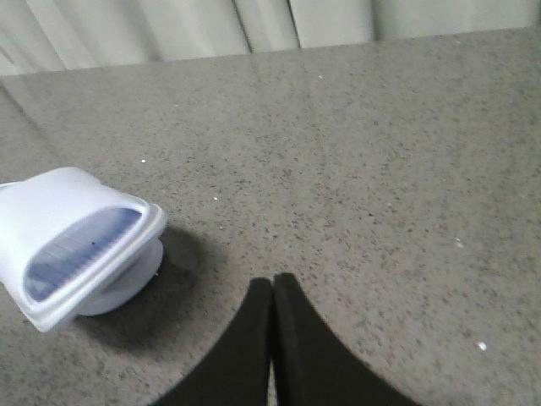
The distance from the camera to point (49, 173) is 29.1cm.
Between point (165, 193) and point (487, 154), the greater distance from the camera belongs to point (165, 193).
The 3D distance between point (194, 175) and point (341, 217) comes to 16.1cm.
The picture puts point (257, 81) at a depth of 50.8cm.
